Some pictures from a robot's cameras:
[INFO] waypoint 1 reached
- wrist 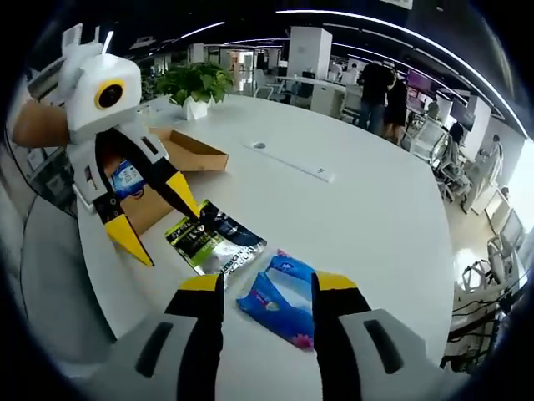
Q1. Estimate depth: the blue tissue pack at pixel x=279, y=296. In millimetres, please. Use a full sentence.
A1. The blue tissue pack at pixel x=279, y=296 lies at roughly 178 millimeters from the camera.

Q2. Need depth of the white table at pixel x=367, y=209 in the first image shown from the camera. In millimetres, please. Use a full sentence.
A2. The range from the camera to the white table at pixel x=367, y=209 in the first image shown is 371 millimeters.

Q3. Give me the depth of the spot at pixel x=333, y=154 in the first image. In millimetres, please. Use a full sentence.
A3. As far as I can tell, the spot at pixel x=333, y=154 in the first image is 545 millimeters from the camera.

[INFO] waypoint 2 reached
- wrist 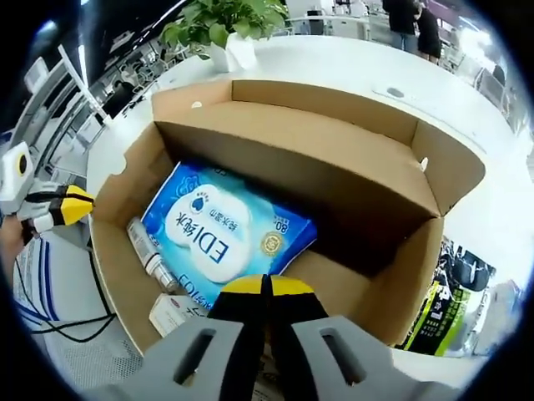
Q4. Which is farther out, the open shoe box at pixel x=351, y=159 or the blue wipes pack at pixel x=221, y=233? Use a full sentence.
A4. Of the open shoe box at pixel x=351, y=159 and the blue wipes pack at pixel x=221, y=233, the one with the larger depth is the blue wipes pack.

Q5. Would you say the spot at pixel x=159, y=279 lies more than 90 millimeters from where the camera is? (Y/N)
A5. Y

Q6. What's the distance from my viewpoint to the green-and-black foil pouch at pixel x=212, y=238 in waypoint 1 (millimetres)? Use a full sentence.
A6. In camera coordinates, the green-and-black foil pouch at pixel x=212, y=238 in waypoint 1 has a depth of 294 millimeters.

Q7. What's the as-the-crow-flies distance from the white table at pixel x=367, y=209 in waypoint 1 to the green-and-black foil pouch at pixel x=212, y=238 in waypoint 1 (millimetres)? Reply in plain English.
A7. Straight-line distance, the white table at pixel x=367, y=209 in waypoint 1 to the green-and-black foil pouch at pixel x=212, y=238 in waypoint 1: 347 millimeters.

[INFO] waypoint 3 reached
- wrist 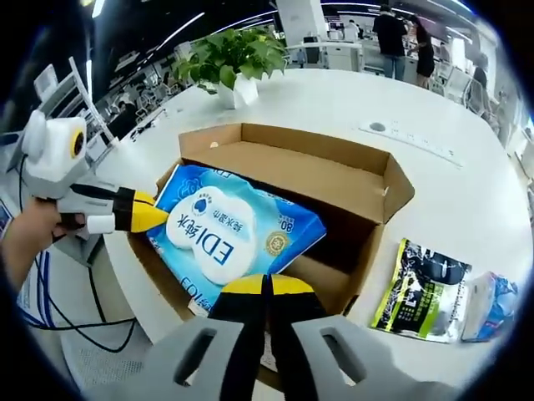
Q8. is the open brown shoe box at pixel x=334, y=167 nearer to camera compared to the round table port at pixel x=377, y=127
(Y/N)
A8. Y

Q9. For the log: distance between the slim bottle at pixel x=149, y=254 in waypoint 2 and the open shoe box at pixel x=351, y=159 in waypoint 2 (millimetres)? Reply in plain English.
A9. Straight-line distance, the slim bottle at pixel x=149, y=254 in waypoint 2 to the open shoe box at pixel x=351, y=159 in waypoint 2: 204 millimeters.

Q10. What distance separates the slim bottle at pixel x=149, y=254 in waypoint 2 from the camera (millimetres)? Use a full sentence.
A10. The scene depth at the slim bottle at pixel x=149, y=254 in waypoint 2 is 153 millimeters.

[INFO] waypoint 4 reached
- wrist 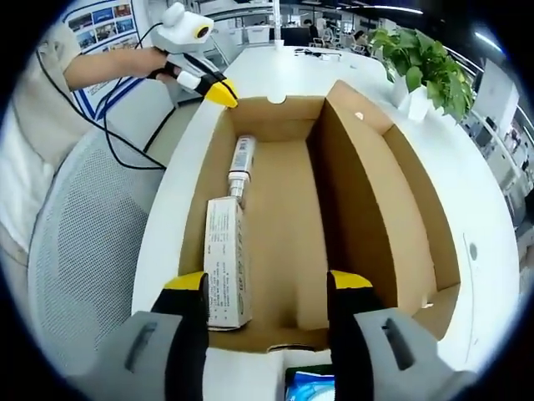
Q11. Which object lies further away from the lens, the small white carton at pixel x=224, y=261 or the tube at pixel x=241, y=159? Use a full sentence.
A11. Of the small white carton at pixel x=224, y=261 and the tube at pixel x=241, y=159, the one farther from the camera is the tube.

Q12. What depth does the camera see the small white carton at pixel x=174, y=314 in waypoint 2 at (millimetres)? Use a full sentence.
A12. The small white carton at pixel x=174, y=314 in waypoint 2 is at a depth of 86 millimeters.

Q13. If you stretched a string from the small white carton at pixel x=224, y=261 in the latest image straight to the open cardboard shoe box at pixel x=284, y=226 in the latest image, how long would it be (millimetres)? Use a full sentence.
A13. Measured point to point, the small white carton at pixel x=224, y=261 in the latest image and the open cardboard shoe box at pixel x=284, y=226 in the latest image are 101 millimeters apart.

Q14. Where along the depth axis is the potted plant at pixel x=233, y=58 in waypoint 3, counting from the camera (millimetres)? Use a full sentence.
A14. The range from the camera to the potted plant at pixel x=233, y=58 in waypoint 3 is 393 millimeters.

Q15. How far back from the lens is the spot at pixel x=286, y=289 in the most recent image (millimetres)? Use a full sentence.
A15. The estimated depth of the spot at pixel x=286, y=289 in the most recent image from the camera is 170 millimeters.

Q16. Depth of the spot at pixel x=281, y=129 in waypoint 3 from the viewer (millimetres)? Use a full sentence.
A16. From the lens, the spot at pixel x=281, y=129 in waypoint 3 is about 307 millimeters away.

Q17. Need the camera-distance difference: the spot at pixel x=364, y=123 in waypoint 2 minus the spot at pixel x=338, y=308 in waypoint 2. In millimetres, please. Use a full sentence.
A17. The depth gap between the spot at pixel x=338, y=308 in waypoint 2 and the farther spot at pixel x=364, y=123 in waypoint 2 is 67 millimeters.

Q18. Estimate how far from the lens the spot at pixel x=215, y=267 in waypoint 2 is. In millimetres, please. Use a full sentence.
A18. The spot at pixel x=215, y=267 in waypoint 2 sits 131 millimeters from the camera.

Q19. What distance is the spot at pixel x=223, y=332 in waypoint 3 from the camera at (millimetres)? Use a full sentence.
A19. The range from the camera to the spot at pixel x=223, y=332 in waypoint 3 is 50 millimeters.

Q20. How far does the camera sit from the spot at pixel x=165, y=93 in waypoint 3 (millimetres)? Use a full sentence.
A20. From where the picture was taken, the spot at pixel x=165, y=93 in waypoint 3 is about 4503 millimeters away.

